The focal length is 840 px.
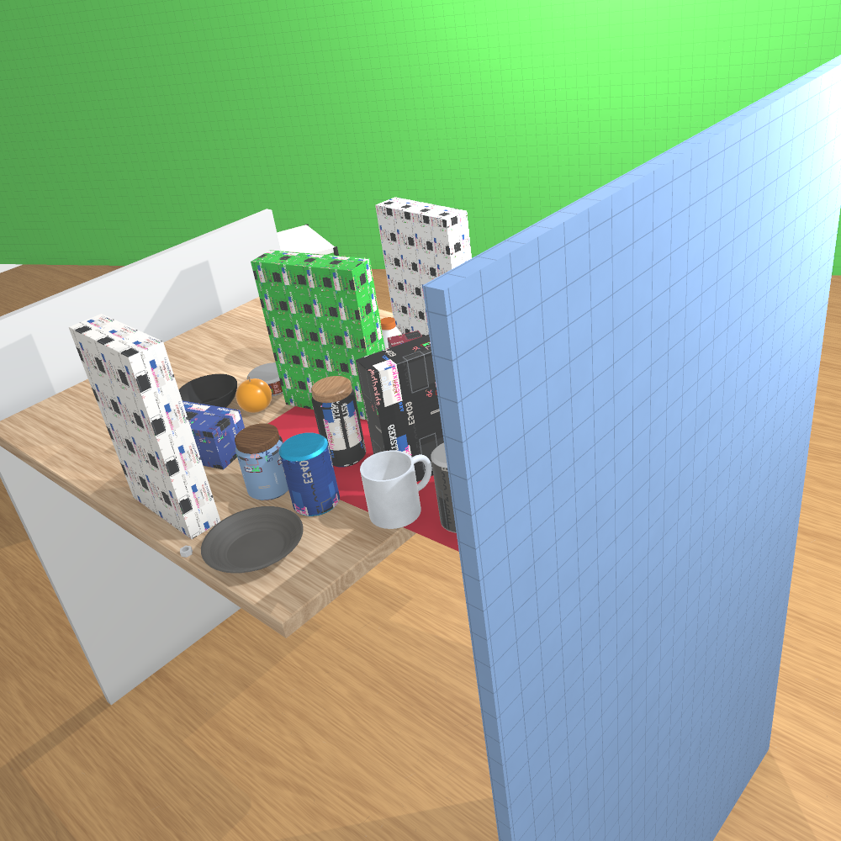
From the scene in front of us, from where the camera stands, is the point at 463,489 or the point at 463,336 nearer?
the point at 463,336

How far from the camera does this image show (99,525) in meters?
1.931

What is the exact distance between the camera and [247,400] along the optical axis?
1.551 m

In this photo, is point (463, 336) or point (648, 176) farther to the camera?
point (648, 176)

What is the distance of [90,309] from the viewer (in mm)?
1774

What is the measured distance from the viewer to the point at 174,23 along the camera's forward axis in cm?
408.4

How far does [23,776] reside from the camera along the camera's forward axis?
1.943 m

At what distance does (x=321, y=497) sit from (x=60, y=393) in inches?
31.84

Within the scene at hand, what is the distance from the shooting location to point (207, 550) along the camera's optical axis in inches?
47.89

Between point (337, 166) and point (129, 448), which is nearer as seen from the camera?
point (129, 448)

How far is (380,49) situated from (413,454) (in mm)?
3051

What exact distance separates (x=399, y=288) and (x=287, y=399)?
0.323m

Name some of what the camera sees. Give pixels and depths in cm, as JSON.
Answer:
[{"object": "mug", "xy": [394, 494], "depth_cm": 120.4}, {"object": "bowl", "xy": [210, 390], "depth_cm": 165.5}]

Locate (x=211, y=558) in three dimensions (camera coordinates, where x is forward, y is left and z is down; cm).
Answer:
(120.5, 29.9, 19.7)

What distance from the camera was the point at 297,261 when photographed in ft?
4.659

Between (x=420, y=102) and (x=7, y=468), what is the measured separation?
2.781 m

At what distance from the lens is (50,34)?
4.354m

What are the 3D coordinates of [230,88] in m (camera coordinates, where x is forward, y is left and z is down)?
(4.167, 0.944, -1.644)
